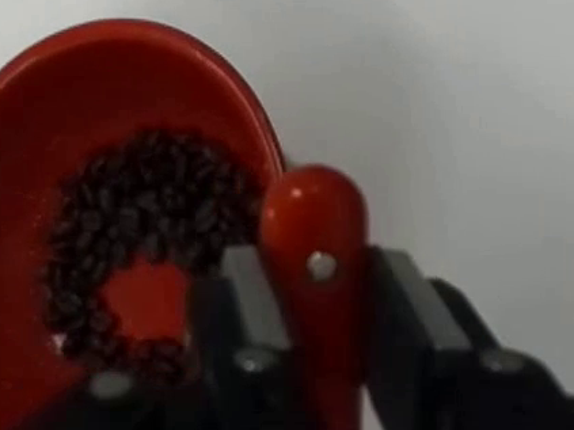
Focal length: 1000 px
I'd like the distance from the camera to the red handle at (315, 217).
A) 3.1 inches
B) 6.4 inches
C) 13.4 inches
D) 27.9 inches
B
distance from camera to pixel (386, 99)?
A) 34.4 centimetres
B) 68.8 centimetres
A
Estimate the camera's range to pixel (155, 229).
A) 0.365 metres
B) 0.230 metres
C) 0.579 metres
A
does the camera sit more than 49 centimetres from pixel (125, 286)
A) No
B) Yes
A
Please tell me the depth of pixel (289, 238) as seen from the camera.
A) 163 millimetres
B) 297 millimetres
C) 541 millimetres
A
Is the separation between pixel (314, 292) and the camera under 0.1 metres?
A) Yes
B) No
B
